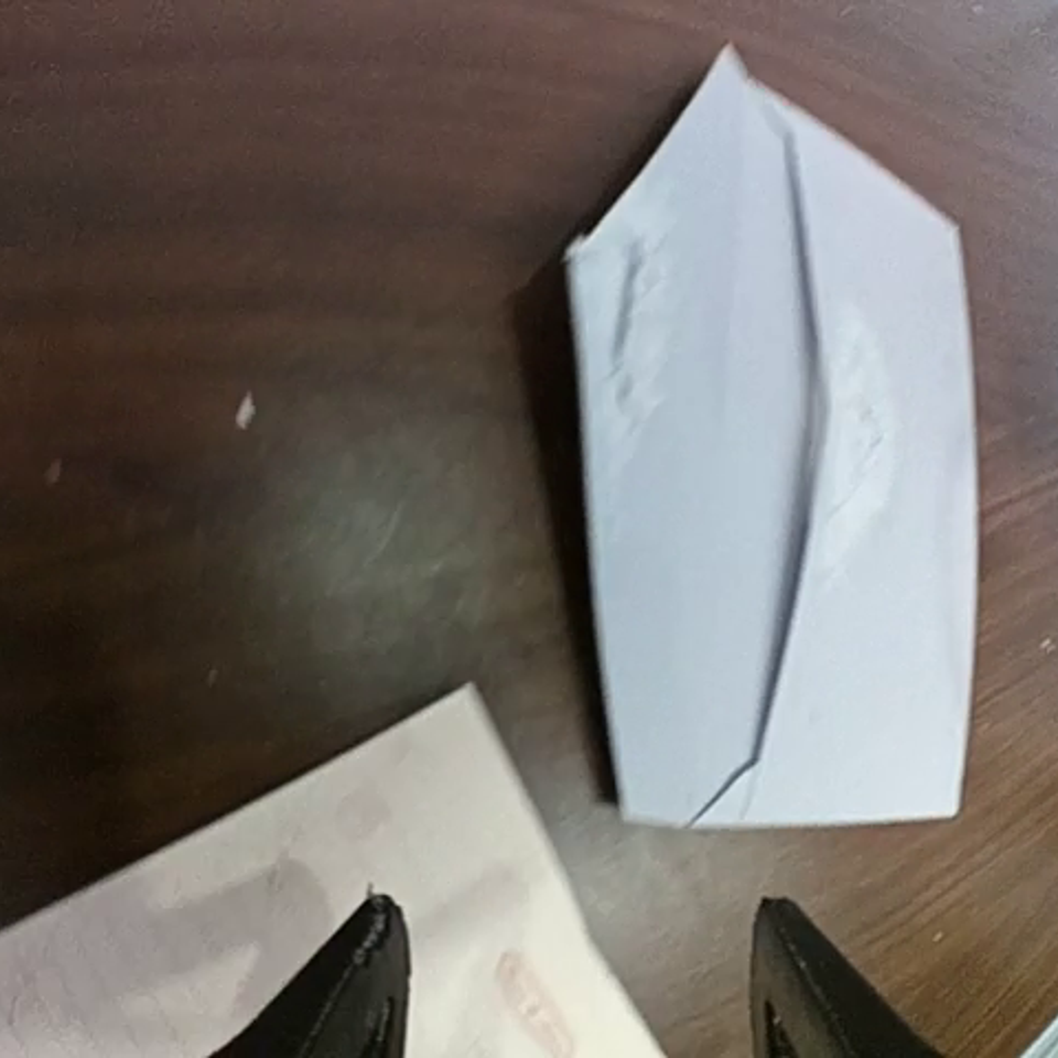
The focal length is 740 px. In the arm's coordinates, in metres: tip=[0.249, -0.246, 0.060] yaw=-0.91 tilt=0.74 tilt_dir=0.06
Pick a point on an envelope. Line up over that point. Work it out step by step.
Envelope: at (776, 386)
Spot straight below the gripper: (464, 857)
Offset right in the image ≈ 0.084 m
Offset up in the image ≈ 0.112 m
Image right, in the arm's axes = (cos(yaw), sin(yaw)) = (cos(-0.91), sin(-0.91)) = (0.614, -0.790)
Image up, in the arm's axes = (-sin(yaw), cos(yaw)) = (0.790, 0.614)
Move = offset right × image right + offset up × image up = 0.084 × (0.614, -0.790) + 0.112 × (0.790, 0.614) = (0.140, 0.002) m
New position = tip + move = (0.249, -0.246) + (0.140, 0.002) = (0.389, -0.244) m
Distance to move = √(0.140² + 0.002²) = 0.140 m
Already lined up (within 0.02 m)? 0.140 ≥ 0.02, so no
